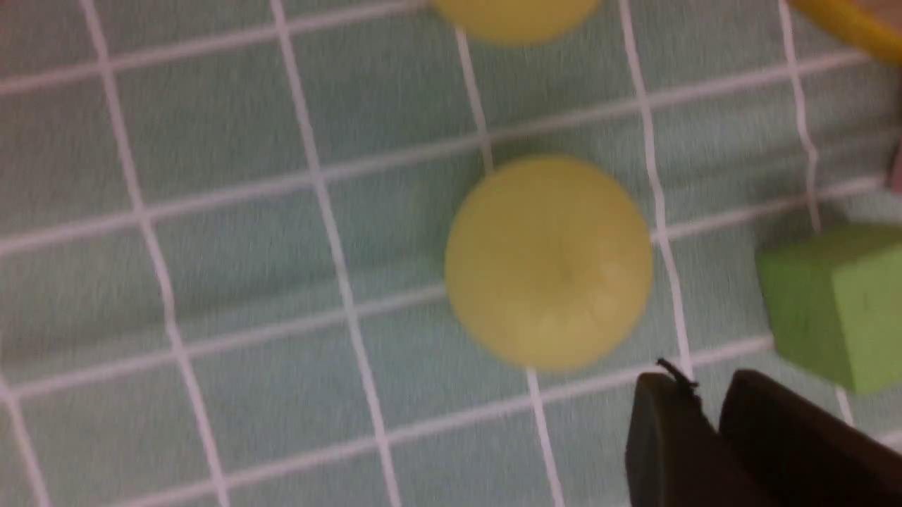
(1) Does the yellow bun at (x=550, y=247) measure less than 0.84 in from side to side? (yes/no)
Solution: No.
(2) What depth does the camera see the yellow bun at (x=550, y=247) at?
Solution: 15.2 cm.
